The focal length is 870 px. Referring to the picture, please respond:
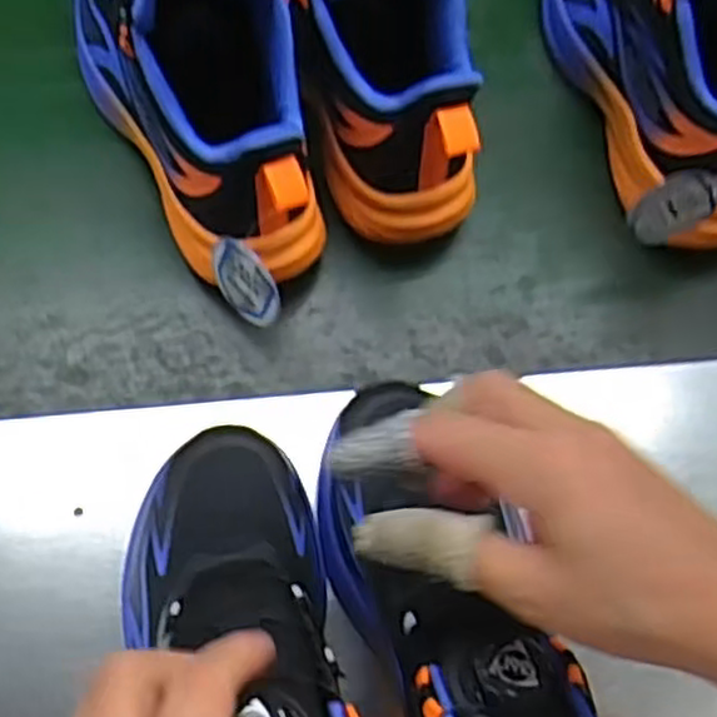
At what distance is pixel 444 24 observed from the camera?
46.9 cm

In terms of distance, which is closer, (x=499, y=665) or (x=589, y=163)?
(x=499, y=665)

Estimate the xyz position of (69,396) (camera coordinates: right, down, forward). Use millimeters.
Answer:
(-155, 21, 461)

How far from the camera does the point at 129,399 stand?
0.464 meters

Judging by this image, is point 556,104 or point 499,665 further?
point 556,104

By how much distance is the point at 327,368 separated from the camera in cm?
48.3

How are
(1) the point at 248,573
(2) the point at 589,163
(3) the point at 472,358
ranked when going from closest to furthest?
(1) the point at 248,573, (3) the point at 472,358, (2) the point at 589,163

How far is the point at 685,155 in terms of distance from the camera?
49.0cm

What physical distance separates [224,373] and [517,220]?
20.1cm

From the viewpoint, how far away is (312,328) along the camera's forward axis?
49.3 cm

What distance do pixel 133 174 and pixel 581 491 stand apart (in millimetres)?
354

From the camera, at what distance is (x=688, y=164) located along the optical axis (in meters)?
0.482

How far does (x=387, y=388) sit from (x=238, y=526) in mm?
95

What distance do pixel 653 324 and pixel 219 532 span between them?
29.1cm

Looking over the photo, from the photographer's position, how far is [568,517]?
0.870ft

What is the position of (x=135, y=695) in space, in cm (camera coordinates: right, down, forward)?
(-6.7, 10.1, 24.7)

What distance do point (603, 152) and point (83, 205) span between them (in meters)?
0.310

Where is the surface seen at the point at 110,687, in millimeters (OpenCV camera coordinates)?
(-75, 100, 250)

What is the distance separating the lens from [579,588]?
26.4 cm

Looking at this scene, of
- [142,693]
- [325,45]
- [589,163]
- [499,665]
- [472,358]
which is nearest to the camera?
[142,693]

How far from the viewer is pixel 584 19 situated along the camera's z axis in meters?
0.552

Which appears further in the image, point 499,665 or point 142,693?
point 499,665

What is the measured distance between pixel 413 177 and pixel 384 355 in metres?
0.095
